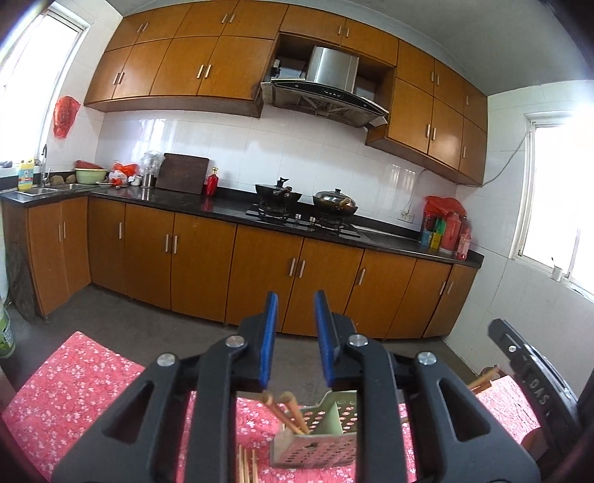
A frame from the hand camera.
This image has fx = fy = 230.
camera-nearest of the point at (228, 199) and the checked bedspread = Checked bedspread not found.
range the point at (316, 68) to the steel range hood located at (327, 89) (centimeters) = 29.5
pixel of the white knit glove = Not in this picture.
